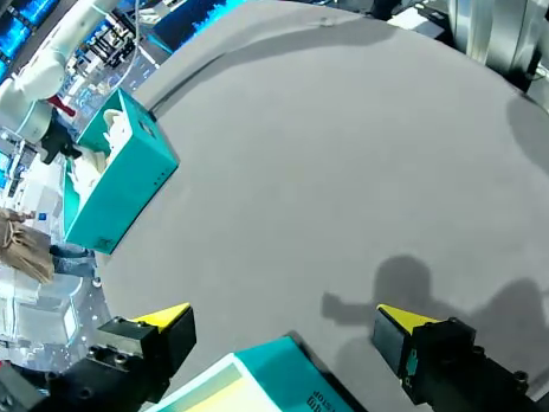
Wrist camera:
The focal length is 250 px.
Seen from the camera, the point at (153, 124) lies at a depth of 60 cm.
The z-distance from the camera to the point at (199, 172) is 48 cm.
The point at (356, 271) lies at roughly 31 cm from the camera.
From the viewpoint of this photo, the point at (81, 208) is 41 cm away.
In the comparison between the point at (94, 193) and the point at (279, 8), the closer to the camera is the point at (94, 193).
